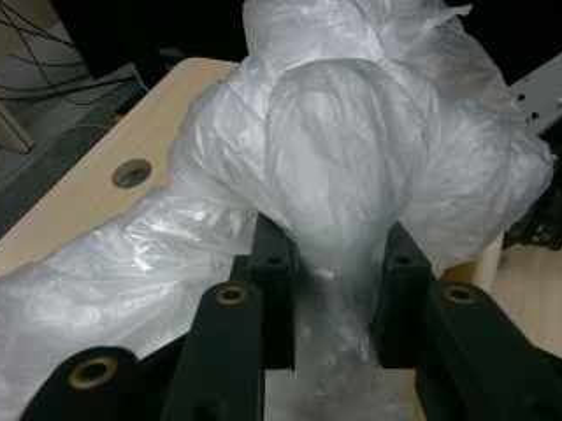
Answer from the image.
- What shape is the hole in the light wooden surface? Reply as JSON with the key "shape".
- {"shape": "round"}
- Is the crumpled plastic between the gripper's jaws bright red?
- No, the plastic is a translucent white.
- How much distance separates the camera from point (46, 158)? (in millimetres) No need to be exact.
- 1559 mm
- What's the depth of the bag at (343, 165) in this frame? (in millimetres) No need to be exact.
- 88 mm
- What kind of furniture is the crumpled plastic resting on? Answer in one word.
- Table
